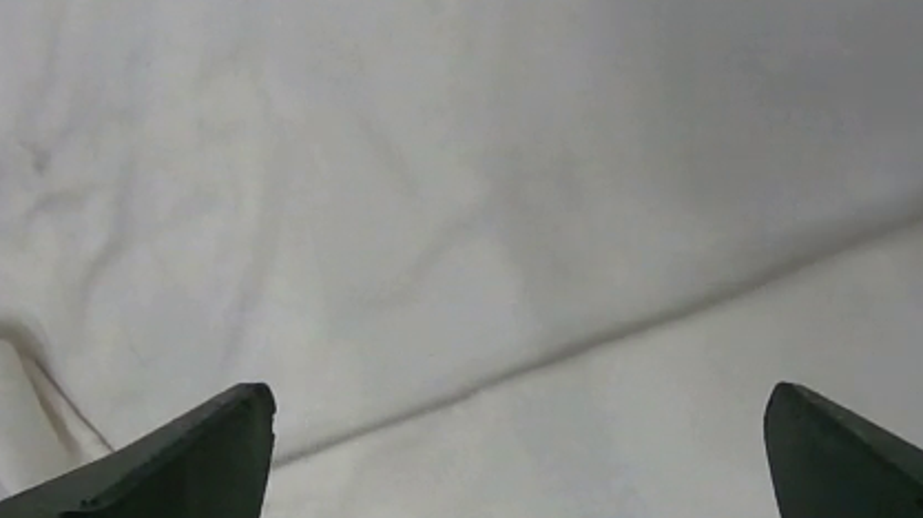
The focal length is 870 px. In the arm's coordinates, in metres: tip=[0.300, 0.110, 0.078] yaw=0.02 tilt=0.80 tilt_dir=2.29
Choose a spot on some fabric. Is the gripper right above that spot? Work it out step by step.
Fabric: pixel (525, 109)
Where the gripper would land: (683, 305)
Gap right in the image: about -0.042 m
Gap up in the image: about 0.044 m
Image right, in the arm's axes = (cos(yaw), sin(yaw)) = (cos(0.02), sin(0.02)) = (1.000, 0.020)
Image up, in the arm's axes = (-sin(yaw), cos(yaw)) = (-0.020, 1.000)
Move = gap right * image right + gap up * image up = -0.042 * (1.000, 0.020) + 0.044 * (-0.020, 1.000) = (-0.043, 0.043) m
Target = tip + move = (0.300, 0.110) + (-0.043, 0.043) = (0.257, 0.153) m
Length of the move = sqrt((-0.043)^2 + 0.043^2) = 0.061 m
Lined up (within 0.02 m)? 0.061 >= 0.02, so no
